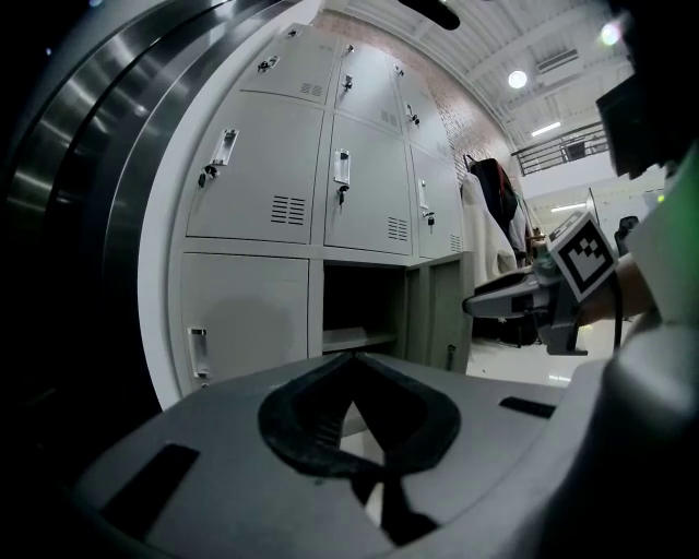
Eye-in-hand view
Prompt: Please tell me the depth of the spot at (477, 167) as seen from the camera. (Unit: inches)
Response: 38.6 inches

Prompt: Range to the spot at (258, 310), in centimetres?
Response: 29.6 centimetres

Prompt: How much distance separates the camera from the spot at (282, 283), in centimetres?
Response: 31.6 centimetres

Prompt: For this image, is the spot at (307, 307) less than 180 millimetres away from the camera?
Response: no

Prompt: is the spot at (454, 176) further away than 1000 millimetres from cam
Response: no

